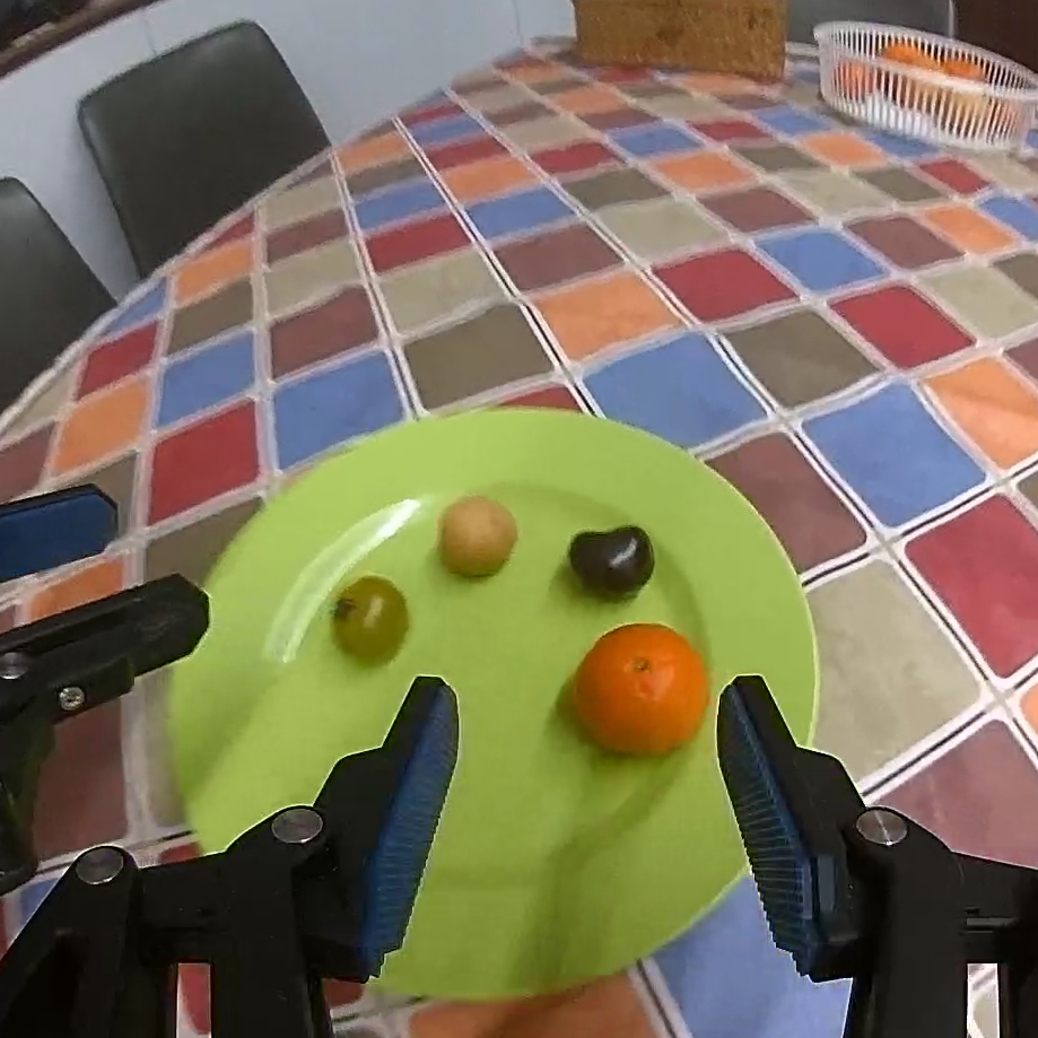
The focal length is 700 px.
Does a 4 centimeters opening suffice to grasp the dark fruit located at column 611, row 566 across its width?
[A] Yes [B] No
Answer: [A] Yes
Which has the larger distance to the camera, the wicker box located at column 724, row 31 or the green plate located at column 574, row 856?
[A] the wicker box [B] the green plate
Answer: [A] the wicker box
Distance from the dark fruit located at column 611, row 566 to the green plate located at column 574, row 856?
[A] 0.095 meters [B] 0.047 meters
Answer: [A] 0.095 meters
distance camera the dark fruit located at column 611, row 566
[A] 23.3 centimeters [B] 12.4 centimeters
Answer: [A] 23.3 centimeters
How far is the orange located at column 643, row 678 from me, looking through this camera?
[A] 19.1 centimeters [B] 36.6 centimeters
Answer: [A] 19.1 centimeters
